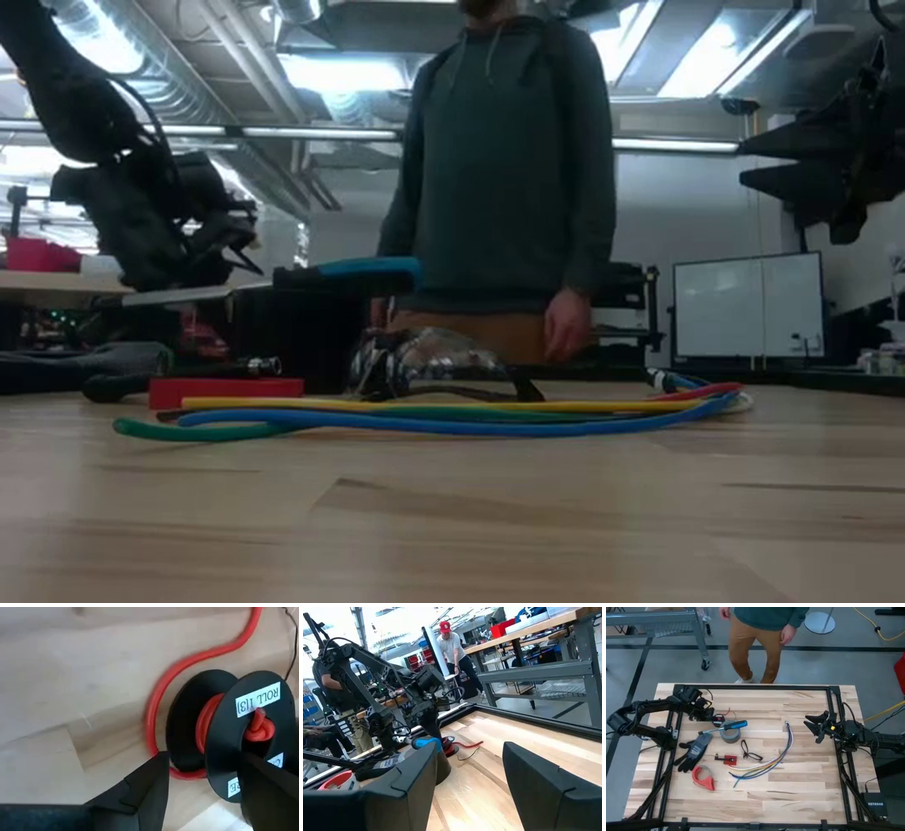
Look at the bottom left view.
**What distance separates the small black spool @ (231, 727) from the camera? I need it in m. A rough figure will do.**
0.10 m.

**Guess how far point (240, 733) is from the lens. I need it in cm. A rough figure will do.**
10 cm.

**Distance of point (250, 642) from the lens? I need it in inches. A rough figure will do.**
6 in.

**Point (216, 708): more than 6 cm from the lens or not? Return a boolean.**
True

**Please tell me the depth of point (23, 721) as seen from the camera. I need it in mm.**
90 mm.

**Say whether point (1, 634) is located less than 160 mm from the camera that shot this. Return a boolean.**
True

